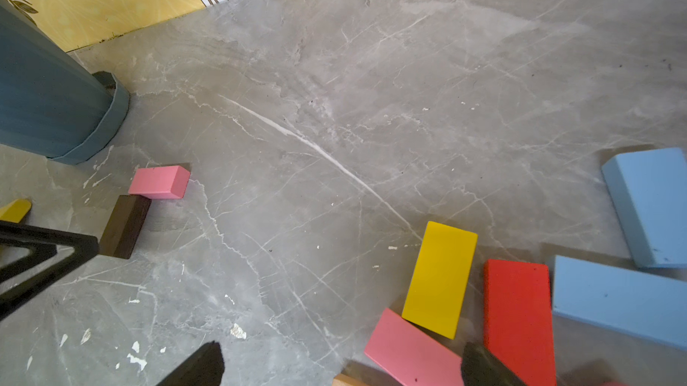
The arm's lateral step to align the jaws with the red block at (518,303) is 99 mm right.
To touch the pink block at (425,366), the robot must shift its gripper 49 mm right, 49 mm down and 30 mm forward.
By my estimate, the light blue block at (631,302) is 126 mm from the camera.
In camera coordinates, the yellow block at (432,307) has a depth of 153 mm.
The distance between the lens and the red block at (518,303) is 140 mm.
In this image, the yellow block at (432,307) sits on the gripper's right.
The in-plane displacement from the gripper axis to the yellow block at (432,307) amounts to 57 mm right and 29 mm down.
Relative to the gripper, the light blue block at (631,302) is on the right.
